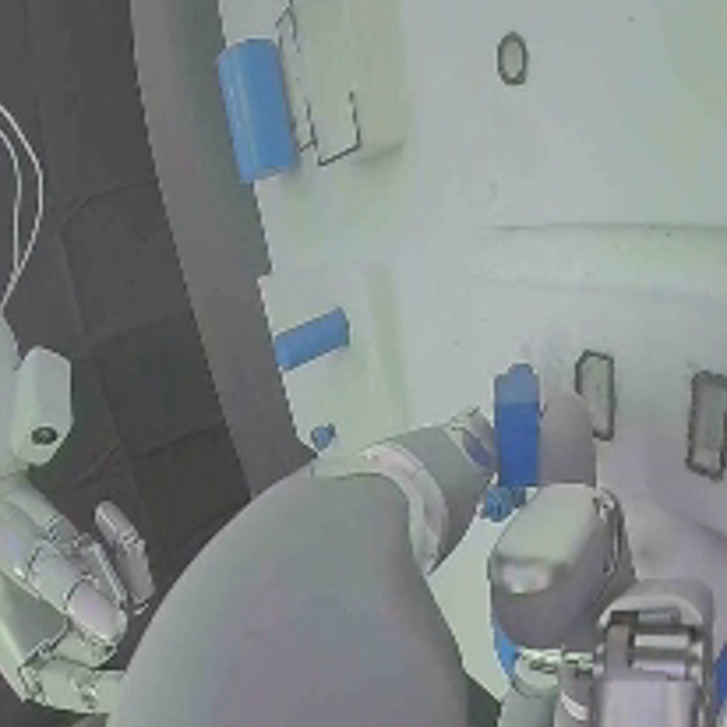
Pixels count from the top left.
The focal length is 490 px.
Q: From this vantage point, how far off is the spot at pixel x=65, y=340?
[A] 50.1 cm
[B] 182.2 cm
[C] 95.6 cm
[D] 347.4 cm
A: [C]
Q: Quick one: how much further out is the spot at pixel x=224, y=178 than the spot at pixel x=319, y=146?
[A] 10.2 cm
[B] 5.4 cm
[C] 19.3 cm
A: [C]
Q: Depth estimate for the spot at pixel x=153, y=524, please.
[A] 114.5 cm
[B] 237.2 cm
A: [A]
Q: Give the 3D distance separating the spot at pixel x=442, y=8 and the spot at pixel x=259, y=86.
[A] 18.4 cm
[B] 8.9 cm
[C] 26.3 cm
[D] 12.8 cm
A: [D]
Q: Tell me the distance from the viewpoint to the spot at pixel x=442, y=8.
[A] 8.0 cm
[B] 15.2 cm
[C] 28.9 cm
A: [B]
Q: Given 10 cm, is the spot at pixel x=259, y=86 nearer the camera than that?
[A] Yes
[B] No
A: [B]
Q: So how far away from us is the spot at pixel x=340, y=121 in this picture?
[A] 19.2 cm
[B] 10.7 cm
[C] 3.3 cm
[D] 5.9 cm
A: [A]
